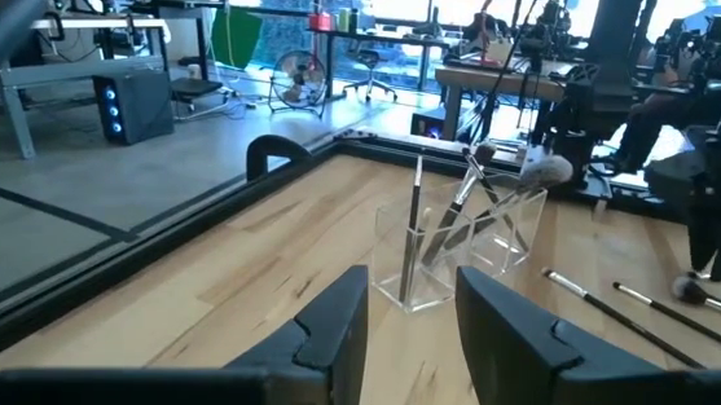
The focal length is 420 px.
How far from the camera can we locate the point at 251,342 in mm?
321

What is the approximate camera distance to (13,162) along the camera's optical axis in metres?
2.80

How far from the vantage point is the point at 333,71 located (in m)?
4.50

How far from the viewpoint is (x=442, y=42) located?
3445 mm

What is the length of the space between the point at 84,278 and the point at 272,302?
155mm

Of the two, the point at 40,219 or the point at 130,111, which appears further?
the point at 130,111

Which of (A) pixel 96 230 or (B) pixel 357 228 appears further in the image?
(A) pixel 96 230

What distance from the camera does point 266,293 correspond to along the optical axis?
37.6 centimetres

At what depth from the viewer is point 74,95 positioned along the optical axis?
3543mm

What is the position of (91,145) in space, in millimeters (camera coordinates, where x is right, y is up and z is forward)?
(-1991, 421, 3169)

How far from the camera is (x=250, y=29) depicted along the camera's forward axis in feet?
15.18

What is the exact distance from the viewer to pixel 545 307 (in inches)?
14.73

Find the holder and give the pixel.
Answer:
(458, 241)

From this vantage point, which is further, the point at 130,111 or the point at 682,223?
the point at 130,111

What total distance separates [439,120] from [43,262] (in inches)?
81.50

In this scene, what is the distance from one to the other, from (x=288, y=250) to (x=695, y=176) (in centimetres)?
38.7

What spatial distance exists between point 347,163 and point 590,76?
37.3 centimetres

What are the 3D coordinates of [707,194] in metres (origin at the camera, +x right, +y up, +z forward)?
(0.311, 0.007, 0.360)
